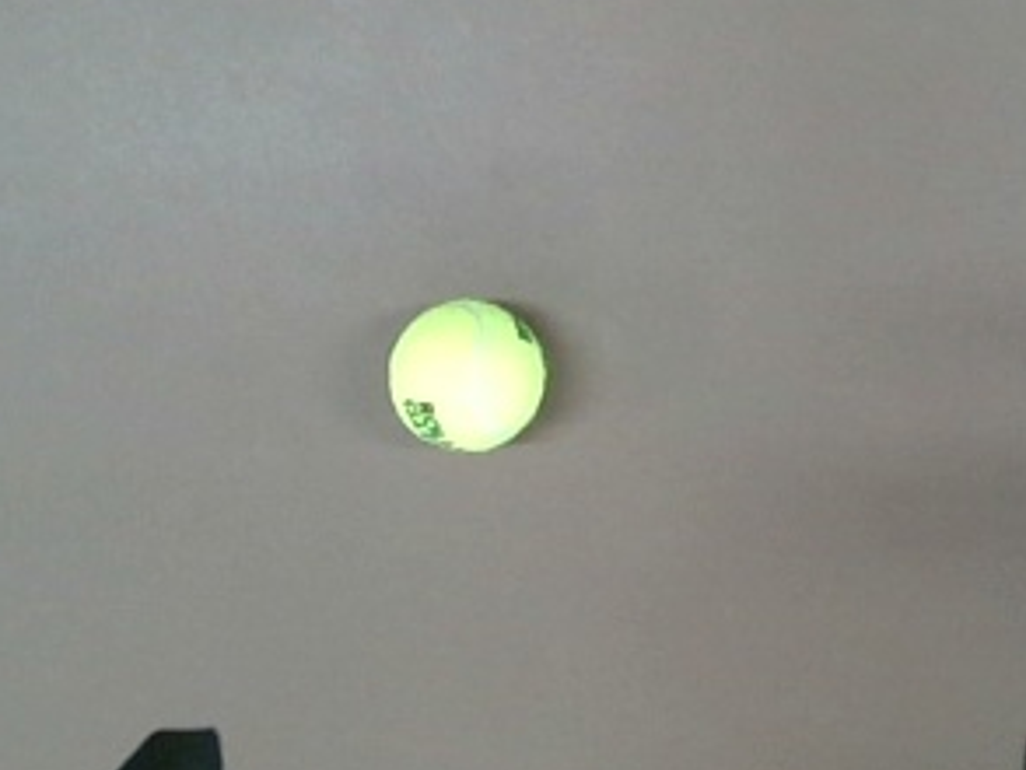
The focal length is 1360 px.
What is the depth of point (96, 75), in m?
0.628
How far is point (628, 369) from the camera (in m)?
0.641
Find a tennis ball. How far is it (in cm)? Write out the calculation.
Location: (467, 372)
Opposite edges: (390, 376), (544, 376)
Apparent size = 544 - 390 = 154 px
Physical size ≈ 6.6 cm
Depth = focal length * physical size / apparent size = 1360 * 6.6 / 154 = 58.3 cm
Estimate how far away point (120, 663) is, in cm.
65.5
